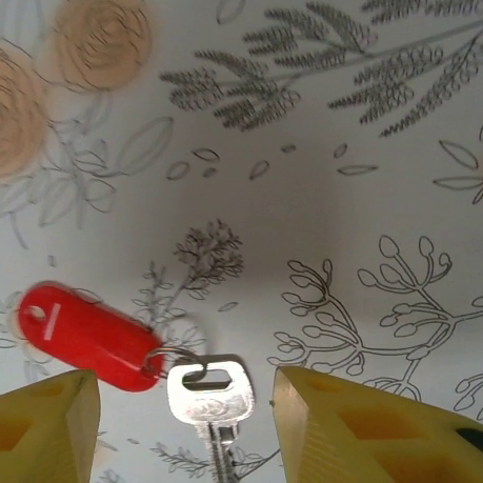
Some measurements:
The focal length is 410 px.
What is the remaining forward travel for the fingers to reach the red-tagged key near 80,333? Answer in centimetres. 3.1
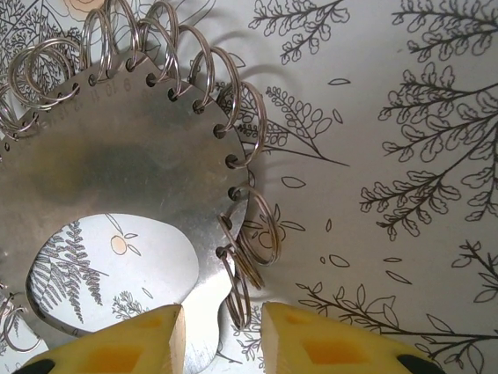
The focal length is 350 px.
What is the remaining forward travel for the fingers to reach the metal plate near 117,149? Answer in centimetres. 4.7
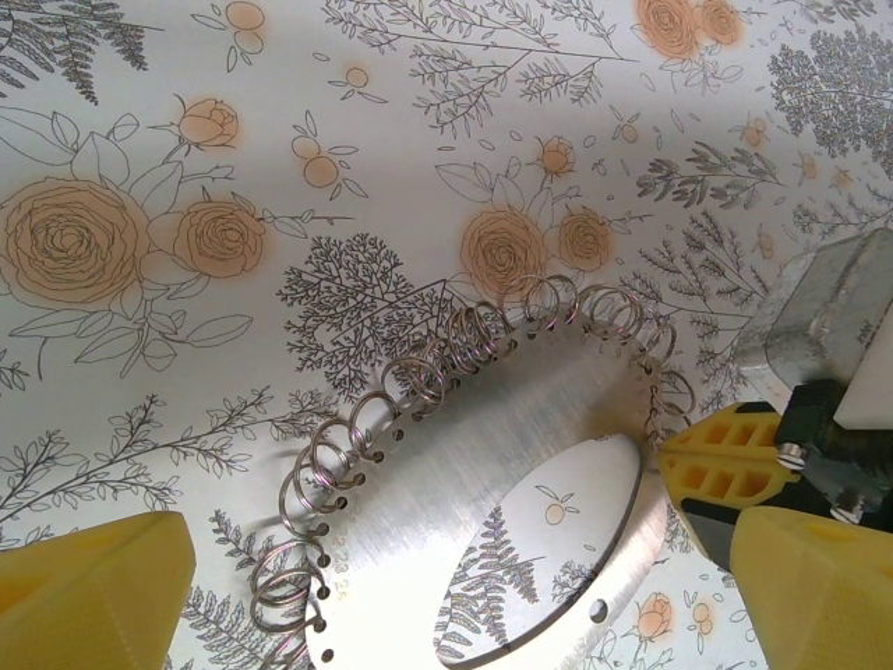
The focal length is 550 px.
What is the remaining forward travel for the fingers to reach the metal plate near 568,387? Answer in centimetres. 12.2
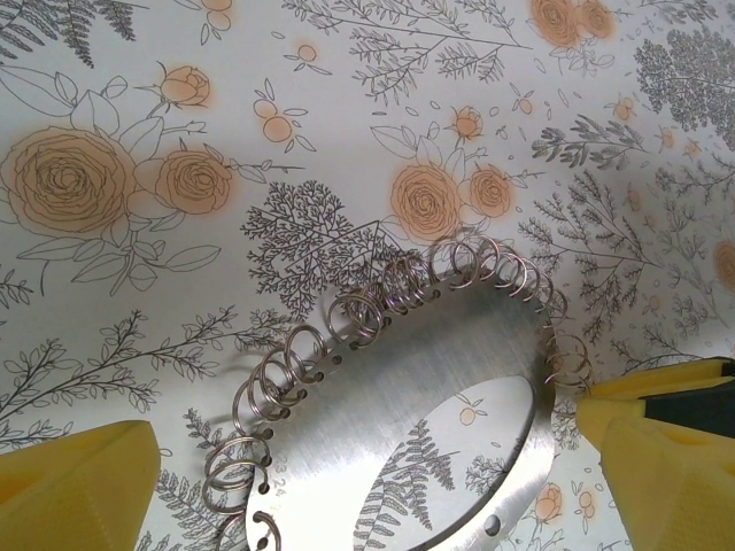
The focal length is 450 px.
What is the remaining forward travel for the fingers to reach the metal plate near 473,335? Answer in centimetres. 11.4
